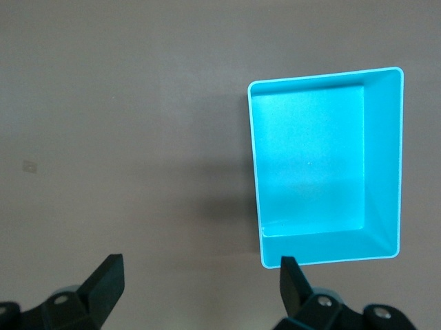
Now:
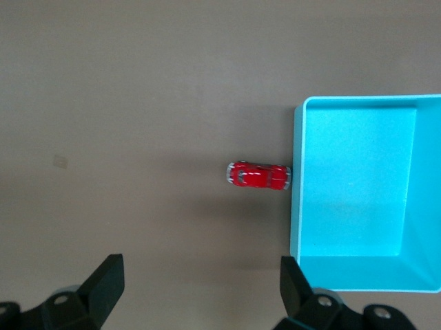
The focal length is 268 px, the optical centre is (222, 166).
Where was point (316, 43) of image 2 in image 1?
[262, 32]
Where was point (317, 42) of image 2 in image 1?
[262, 31]
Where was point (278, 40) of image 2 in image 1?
[226, 32]
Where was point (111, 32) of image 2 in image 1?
[66, 38]
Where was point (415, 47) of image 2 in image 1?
[355, 28]
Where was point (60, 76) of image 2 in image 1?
[20, 84]
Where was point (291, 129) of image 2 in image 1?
[247, 116]
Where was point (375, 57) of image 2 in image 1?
[319, 40]
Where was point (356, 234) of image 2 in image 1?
[320, 211]
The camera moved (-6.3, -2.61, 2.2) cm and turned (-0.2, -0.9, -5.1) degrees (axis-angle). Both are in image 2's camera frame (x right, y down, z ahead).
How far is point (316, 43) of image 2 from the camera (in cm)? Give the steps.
Match in image 1: (262, 32)
Lens distortion: small
Without the rotation = (262, 32) rotated by (0.2, 0.9, 5.1) degrees = (278, 35)
Parallax in x = 278 − 316 = -38 px
Pixels from centre = 278 − 222 = 56 px
Depth = (focal length × move right − pixels from centre × move ahead) ÷ parallax = (268 × (-6.3) − 56 × 2.2) ÷ (-38) = (-1688.4 − 123.2) ÷ (-38) = -1811.6 ÷ (-38) = 47.7 cm
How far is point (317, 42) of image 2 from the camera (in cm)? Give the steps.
Match in image 1: (262, 31)
Lens distortion: small
Without the rotation = (262, 31) rotated by (0.2, 0.9, 5.1) degrees = (278, 34)
Parallax in x = 278 − 317 = -39 px
Pixels from centre = 278 − 222 = 56 px
Depth = (focal length × move right − pixels from centre × move ahead) ÷ parallax = (268 × (-6.3) − 56 × 2.2) ÷ (-39) = (-1688.4 − 123.2) ÷ (-39) = -1811.6 ÷ (-39) = 46.5 cm
